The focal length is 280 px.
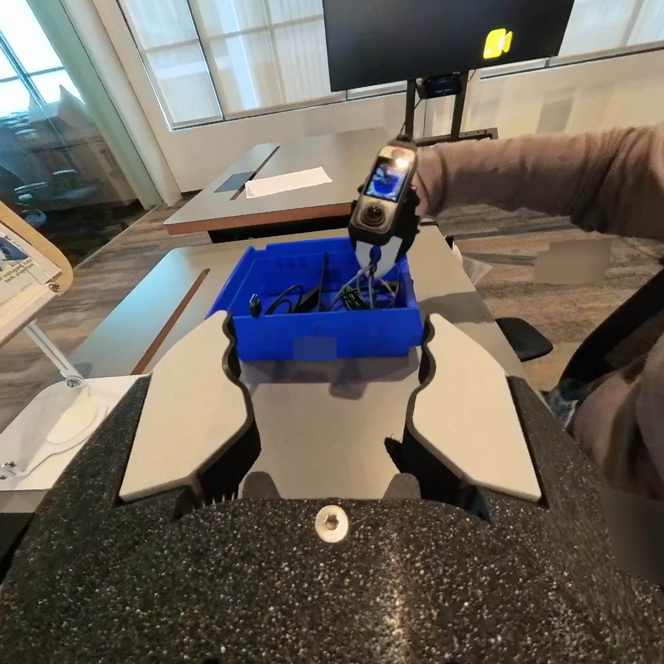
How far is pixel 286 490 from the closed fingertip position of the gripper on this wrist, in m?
0.245

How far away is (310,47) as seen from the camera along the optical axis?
3.018 metres

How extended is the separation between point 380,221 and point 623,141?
0.293 m

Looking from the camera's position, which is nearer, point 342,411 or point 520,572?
point 520,572

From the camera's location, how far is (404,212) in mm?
333

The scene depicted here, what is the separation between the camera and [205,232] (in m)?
2.764

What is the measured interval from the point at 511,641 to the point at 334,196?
2.842ft

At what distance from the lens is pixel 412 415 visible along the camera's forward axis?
73mm

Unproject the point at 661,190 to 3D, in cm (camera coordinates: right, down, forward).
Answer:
(34.1, -14.6, 28.8)

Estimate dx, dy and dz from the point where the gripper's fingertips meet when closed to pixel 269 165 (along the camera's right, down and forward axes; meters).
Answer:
(-0.269, -0.713, 1.067)

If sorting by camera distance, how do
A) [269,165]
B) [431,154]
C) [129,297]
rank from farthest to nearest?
1. [269,165]
2. [129,297]
3. [431,154]

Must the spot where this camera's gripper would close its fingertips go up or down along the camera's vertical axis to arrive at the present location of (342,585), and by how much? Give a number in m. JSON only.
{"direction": "down", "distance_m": 0.048}

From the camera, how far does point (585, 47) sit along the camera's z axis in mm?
2949

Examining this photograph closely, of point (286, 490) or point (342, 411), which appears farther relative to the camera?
point (342, 411)

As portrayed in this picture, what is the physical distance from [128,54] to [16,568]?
4831mm

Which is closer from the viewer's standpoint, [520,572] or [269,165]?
[520,572]

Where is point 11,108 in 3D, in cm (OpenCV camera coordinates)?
(-371.3, -259.4, 323.2)

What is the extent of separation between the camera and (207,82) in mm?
3239

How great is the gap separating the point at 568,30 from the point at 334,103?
247.7cm

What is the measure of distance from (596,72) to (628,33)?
356mm

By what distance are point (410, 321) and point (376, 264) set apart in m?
0.112

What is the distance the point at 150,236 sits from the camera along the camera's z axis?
2.982 metres

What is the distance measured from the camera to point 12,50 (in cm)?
293.1

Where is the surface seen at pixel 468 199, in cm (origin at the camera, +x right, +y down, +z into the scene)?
(18.3, -17.8, 37.3)

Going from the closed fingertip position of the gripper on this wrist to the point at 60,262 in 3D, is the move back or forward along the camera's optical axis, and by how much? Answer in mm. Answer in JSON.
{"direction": "forward", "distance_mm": 251}

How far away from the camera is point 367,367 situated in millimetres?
409

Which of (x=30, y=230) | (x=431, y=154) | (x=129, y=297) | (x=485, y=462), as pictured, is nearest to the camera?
(x=485, y=462)
